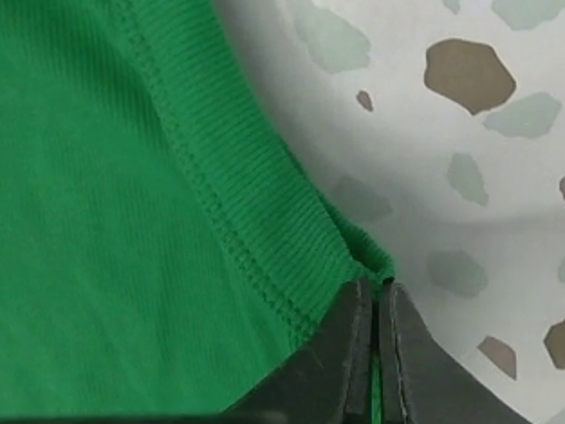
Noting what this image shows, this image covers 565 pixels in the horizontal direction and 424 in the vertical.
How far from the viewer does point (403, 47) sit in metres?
0.161

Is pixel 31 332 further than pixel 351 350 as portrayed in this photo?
Yes

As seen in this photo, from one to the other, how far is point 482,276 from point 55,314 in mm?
122

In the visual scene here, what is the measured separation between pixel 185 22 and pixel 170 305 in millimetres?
76

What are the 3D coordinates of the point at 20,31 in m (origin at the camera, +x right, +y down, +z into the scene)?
(-0.064, -0.045, 0.185)

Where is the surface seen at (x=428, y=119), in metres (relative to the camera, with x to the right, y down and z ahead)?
(0.035, -0.022, 0.165)

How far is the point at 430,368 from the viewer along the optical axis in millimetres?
94

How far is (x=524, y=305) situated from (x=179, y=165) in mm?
90

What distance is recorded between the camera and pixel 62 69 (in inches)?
7.28

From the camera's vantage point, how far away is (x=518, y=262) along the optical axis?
0.168 metres

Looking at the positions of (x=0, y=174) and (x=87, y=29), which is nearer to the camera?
(x=87, y=29)

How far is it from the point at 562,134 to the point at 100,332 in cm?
13.7

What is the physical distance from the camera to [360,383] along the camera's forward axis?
9.4 cm

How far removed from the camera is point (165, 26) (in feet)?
0.545

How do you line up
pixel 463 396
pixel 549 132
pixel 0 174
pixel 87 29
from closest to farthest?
pixel 463 396 → pixel 549 132 → pixel 87 29 → pixel 0 174

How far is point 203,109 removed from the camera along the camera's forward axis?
0.542ft

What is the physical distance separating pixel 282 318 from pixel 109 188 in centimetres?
6.4

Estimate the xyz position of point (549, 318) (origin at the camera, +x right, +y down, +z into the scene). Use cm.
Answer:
(6.7, 2.7, 17.0)

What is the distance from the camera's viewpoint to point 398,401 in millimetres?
84

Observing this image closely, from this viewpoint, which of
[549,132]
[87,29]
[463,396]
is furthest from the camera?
[87,29]

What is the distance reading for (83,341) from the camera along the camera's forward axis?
21.3 cm

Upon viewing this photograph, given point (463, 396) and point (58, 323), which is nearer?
point (463, 396)

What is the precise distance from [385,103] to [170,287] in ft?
0.250
